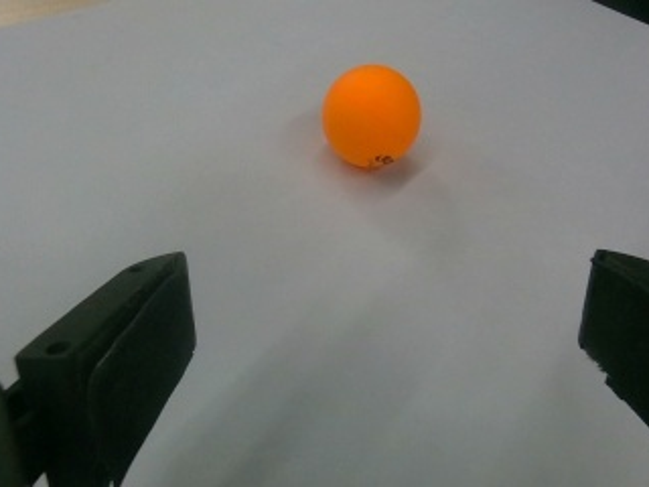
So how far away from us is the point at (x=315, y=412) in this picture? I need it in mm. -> 127 millimeters
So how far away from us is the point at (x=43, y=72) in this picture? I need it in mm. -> 212 millimeters
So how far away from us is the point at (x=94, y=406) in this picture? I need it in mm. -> 62 millimeters
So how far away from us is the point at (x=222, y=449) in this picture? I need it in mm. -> 120 millimeters
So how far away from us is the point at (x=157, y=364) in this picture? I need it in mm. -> 76 millimeters
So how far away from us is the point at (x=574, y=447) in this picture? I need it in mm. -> 126 millimeters
